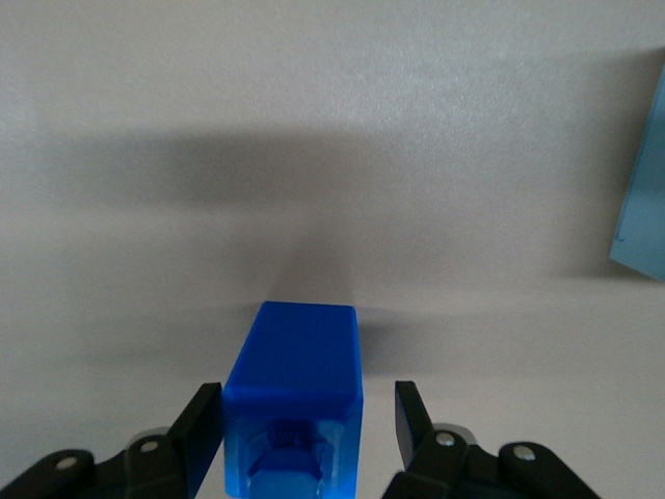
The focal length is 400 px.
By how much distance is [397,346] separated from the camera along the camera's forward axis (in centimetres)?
19.6

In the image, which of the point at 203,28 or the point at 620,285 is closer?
the point at 203,28

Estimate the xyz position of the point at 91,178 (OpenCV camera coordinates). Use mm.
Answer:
(-107, -31, 173)

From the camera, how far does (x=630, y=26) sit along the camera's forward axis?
6.21 inches

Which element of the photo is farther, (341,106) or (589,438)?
(589,438)

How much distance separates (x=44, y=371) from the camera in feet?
0.654

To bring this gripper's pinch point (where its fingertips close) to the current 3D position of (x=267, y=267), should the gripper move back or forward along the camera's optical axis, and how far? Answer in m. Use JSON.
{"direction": "forward", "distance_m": 0.030}

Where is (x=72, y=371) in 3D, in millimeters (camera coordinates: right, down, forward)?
(-133, 61, 199)

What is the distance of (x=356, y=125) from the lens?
0.168 meters

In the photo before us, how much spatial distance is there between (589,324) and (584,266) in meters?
0.031

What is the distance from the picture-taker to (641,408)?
20.6 cm

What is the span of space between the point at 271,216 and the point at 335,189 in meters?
0.031

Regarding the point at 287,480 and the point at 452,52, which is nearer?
the point at 287,480

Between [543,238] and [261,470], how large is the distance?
5.91 inches

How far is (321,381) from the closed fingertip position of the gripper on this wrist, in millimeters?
24

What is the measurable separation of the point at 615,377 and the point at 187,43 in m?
0.253

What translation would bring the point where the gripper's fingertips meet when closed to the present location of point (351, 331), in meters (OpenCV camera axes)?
(0.016, -0.020, 0.012)

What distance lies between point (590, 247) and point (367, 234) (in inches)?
4.04

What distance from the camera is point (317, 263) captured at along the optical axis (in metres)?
0.184

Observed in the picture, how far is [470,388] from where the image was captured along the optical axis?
20.2 cm

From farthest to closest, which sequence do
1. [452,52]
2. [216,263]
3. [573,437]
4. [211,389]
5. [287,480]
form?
[573,437] → [216,263] → [452,52] → [211,389] → [287,480]

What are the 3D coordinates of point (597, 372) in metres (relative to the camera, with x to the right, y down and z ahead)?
(0.132, 0.062, 0.200)

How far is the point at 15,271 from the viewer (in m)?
0.185

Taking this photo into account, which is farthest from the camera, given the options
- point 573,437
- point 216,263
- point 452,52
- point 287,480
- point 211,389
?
point 573,437

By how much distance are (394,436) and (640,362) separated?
129 mm

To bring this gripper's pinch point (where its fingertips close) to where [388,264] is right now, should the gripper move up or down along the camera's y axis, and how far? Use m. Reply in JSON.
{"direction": "up", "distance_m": 0.047}

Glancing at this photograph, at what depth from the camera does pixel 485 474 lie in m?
0.095
